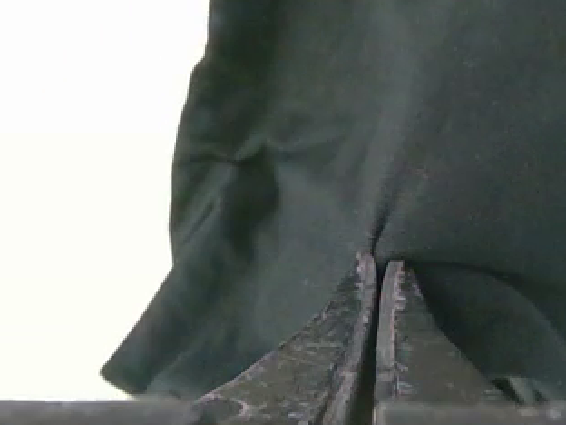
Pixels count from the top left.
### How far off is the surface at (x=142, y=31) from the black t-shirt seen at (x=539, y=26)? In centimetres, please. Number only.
23.4

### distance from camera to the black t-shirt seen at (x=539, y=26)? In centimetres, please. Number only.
20.6

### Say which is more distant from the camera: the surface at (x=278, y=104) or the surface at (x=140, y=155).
surface at (x=140, y=155)

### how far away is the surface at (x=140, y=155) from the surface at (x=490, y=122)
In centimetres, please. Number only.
23.6

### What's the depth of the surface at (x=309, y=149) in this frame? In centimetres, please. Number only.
28.0

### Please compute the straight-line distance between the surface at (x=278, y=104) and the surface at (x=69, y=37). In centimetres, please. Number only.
17.4

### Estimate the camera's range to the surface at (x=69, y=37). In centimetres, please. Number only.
41.1

